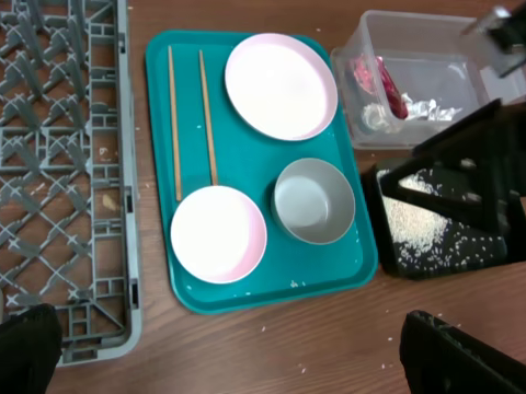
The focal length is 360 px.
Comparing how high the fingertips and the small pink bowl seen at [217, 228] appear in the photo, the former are lower.
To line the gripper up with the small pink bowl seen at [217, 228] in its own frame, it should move 0.8 inches left and 6.7 inches down.
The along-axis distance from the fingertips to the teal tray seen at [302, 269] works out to 13.2 inches.
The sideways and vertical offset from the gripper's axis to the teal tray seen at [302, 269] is 3.9 inches right and 9.4 inches down.
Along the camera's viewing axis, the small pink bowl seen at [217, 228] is 18.4 inches out.
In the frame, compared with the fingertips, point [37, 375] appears lower.
